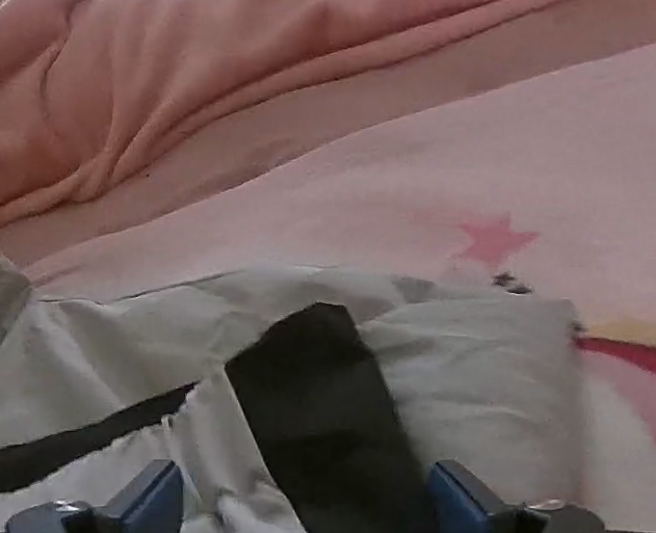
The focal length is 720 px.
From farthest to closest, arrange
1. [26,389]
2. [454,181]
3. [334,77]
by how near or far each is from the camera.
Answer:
[334,77] > [454,181] > [26,389]

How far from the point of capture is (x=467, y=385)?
0.194 metres

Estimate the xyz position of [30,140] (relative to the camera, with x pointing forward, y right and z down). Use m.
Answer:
(0.535, -0.238, -0.104)

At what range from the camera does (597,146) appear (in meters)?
0.308

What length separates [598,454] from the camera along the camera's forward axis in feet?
0.619

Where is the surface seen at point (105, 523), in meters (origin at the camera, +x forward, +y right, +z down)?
(0.093, -0.031, 0.036)

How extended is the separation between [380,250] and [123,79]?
0.330 m

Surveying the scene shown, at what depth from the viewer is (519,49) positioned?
1.435 ft

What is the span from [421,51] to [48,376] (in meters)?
0.346

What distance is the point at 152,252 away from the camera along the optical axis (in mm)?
374

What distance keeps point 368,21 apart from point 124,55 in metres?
0.196

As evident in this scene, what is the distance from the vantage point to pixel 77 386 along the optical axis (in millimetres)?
254

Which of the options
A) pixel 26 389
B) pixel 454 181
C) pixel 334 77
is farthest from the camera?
pixel 334 77

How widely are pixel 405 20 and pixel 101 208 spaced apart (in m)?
0.262

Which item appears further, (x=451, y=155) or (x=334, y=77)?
(x=334, y=77)

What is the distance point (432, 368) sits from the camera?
201mm

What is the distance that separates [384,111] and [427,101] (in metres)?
0.027

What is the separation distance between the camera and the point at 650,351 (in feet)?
0.688

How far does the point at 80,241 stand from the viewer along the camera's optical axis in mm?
458

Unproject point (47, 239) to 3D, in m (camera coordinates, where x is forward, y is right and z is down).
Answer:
(0.486, -0.201, -0.021)

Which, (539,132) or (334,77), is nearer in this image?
(539,132)

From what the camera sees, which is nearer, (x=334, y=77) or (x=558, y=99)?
(x=558, y=99)

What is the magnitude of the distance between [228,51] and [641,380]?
41.2 centimetres
